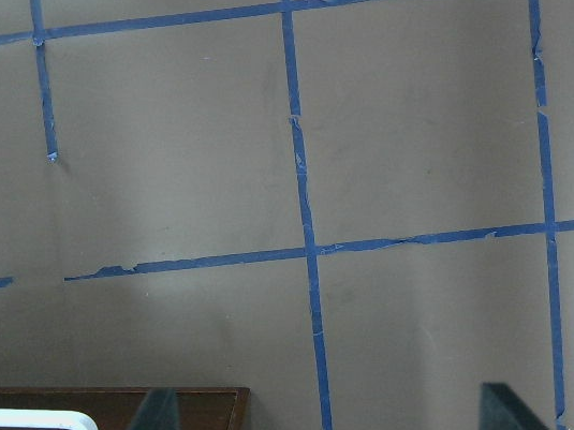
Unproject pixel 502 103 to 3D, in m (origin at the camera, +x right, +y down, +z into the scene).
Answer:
(0.210, -0.109, 0.480)

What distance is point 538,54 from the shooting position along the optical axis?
0.47 meters

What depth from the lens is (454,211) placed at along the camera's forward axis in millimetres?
490

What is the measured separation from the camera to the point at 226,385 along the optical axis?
0.51 m

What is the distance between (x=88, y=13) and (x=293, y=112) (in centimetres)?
22.1

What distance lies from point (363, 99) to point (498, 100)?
131 millimetres

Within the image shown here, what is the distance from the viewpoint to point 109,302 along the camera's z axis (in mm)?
505

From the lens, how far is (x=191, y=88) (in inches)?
19.14

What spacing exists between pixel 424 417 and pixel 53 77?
50.5 centimetres

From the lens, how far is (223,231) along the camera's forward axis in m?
0.50

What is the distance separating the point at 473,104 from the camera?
1.577ft

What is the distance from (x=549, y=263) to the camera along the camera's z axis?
49.1 centimetres

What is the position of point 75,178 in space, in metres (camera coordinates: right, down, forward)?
(-0.211, -0.036, 0.496)

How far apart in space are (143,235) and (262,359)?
17.4 centimetres

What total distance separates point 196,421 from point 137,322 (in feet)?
0.41

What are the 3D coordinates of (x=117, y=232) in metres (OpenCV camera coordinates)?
(-0.170, 0.017, 0.499)

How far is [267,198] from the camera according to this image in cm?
49.3

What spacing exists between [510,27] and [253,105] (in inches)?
10.16
